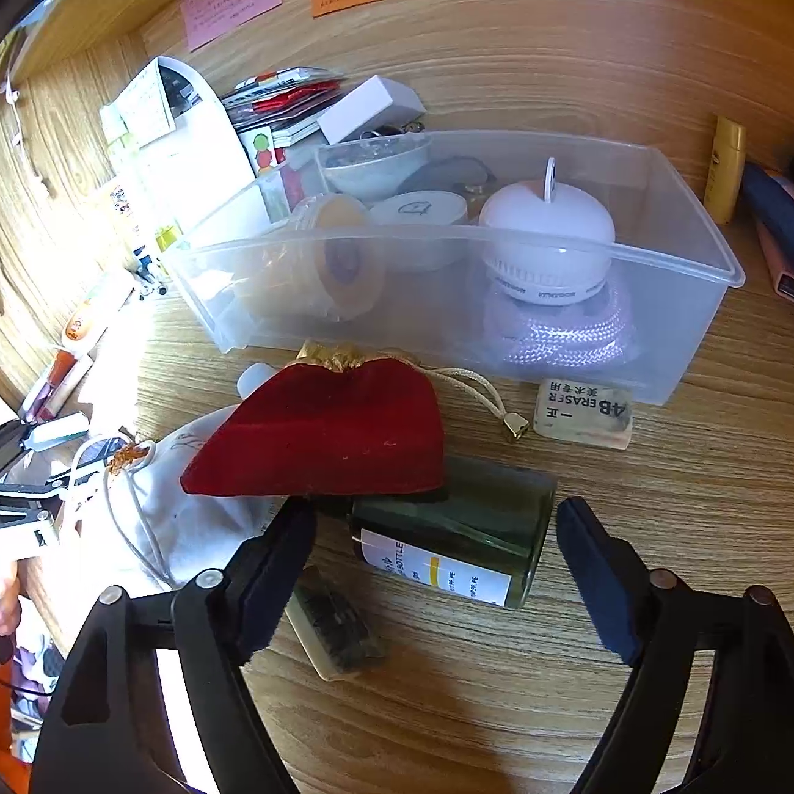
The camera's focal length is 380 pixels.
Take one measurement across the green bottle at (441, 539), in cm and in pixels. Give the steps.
Real span ≈ 3.8 cm
Endpoints: (430, 586), (463, 456)
Span in the image = sqrt((463 - 430)^2 + (586 - 456)^2) = 134 px
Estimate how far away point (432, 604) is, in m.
0.113
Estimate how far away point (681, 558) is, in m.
0.105
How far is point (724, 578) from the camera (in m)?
0.096
